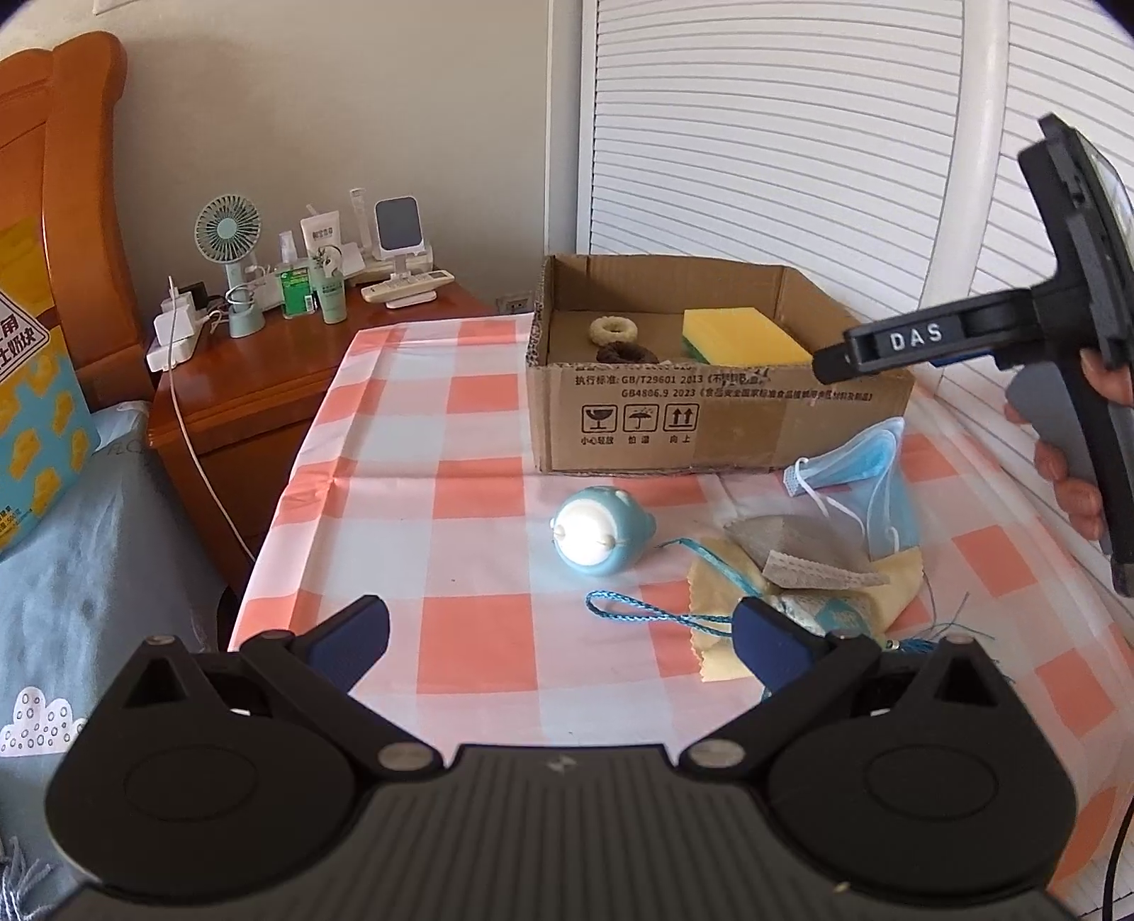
Quick check: width of the pale blue soft toy? Answer in metres.
Approximately 0.044 meters.
Checking: how far is the yellow sponge from my camera right now? Answer in metres.
Estimated at 0.383 meters.
Which is farther from the spot the photo was taken from, the small fan or the cardboard box?
The small fan, it's more distant.
